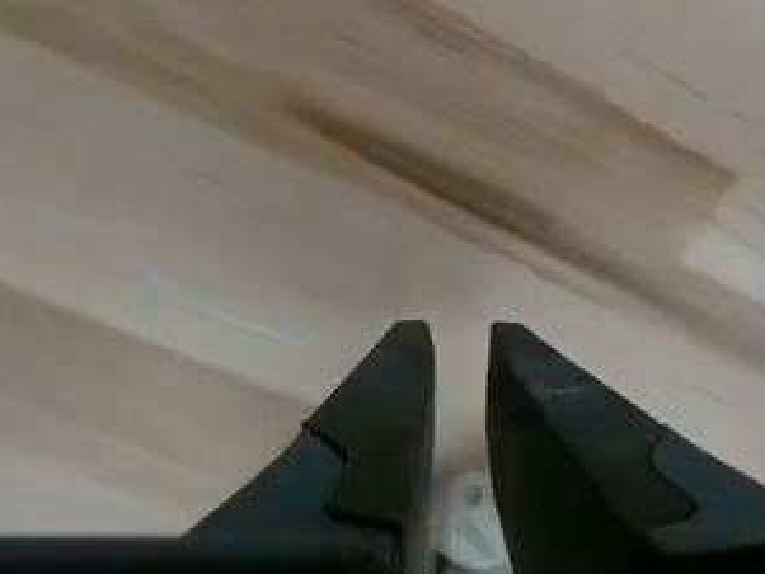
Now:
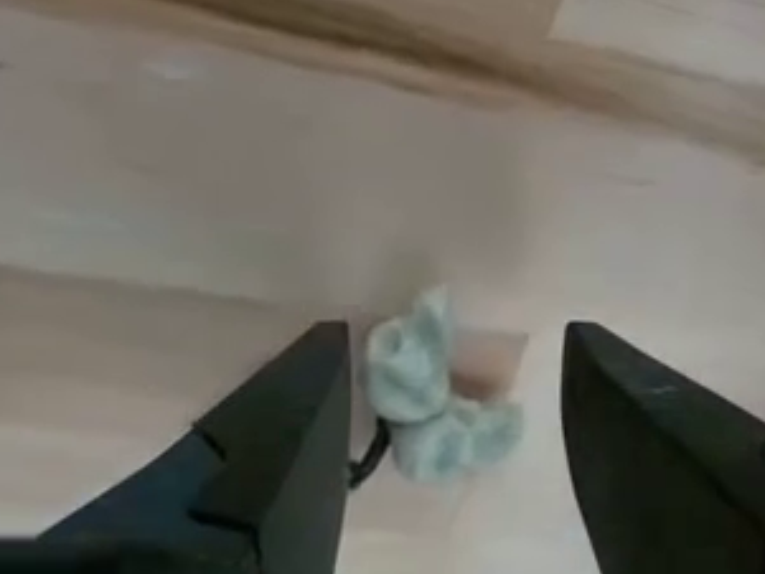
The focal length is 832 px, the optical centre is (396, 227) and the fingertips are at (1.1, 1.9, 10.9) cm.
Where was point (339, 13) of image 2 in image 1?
[509, 204]
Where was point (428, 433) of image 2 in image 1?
out of view
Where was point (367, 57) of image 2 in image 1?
[520, 242]
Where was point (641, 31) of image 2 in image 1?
[750, 274]
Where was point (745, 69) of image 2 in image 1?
out of view
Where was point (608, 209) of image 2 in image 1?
[681, 413]
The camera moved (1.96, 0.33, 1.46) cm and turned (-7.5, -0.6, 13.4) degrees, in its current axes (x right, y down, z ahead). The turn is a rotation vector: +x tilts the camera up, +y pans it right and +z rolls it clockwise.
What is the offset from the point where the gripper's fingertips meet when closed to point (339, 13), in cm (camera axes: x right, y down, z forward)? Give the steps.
Same point in image 1: (509, 204)
Lens distortion: small
With the camera's turn undone = (509, 204) rotated by (7.5, 0.6, -13.4) degrees = (498, 68)
Shift in x = 498 - 339 = 159 px
Pixels from centre = 498 - 396 = 102 px
Depth = (focal length * move right - pixels from centre * move ahead) / shift = (832 * 1.96 - 102 * 1.46) / 159 = (1630.72 - 148.92) / 159 = 1481.8 / 159 = 9.3 cm
Right of the camera = (x - centre x) * depth / focal length = (339 - 396) * 9.3 / 832 = -0.6 cm
Down from the camera = (y - centre y) * depth / focal length = (13 - 227) * 9.3 / 832 = -2.4 cm
Offset = (right, down, depth) - fingertips = (-0.6, -2.4, 9.3) - (1.1, 1.9, 10.9) = (-1.7, -4.3, -1.6) cm
Is that point where the fingertips would close? no
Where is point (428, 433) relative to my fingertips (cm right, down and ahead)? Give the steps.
Same point in image 1: out of view, so can't triangulate
Depth ≈ 11.7 cm
Right of the camera = (x - centre x) * depth / focal length = (428 - 396) * 11.7 / 832 = 0.4 cm
Down from the camera = (y - centre y) * depth / focal length = (433 - 227) * 11.7 / 832 = 2.9 cm
Offset = (right, down, depth) - fingertips = (0.4, 2.9, 11.7) - (1.1, 1.9, 10.9) = (-0.7, 1.0, 0.8) cm
Is that point where the fingertips would close? maybe
